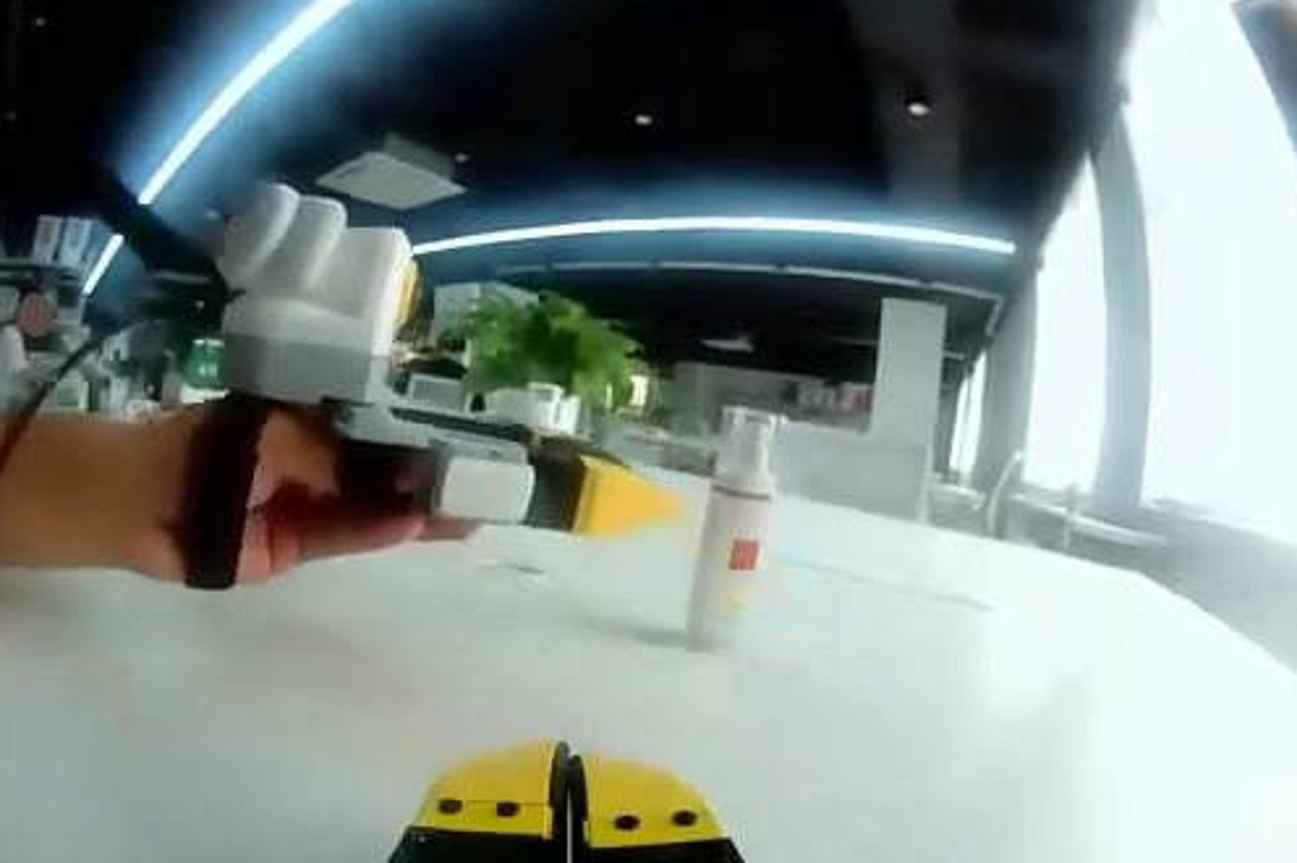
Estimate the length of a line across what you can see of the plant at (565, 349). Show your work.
True size ≈ 30.5 cm
Opposite edges: (470, 335), (638, 361)
Size in the image = √((638 - 470)² + (361 - 335)²) = 170 px
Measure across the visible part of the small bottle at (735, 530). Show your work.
True size ≈ 3.2 cm
Opposite edges: (703, 524), (765, 536)
Size in the image = √((765 - 703)² + (536 - 524)²) = 63 px
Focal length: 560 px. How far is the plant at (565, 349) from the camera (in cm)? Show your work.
Distance from the camera = focal length · true size / size in the image = 560 · 30.5 / 170 = 100.5 cm
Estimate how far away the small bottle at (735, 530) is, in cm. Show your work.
Distance from the camera = focal length · true size / size in the image = 560 · 3.2 / 63 = 28.4 cm
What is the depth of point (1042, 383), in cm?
278.5
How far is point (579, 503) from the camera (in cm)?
20.8
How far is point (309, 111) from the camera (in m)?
2.668
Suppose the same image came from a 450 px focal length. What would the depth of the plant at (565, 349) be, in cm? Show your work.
Distance from the camera = focal length · true size / size in the image = 450 · 30.5 / 170 = 80.7 cm
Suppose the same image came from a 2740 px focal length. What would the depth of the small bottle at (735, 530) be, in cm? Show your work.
Distance from the camera = focal length · true size / size in the image = 2740 · 3.2 / 63 = 139.2 cm
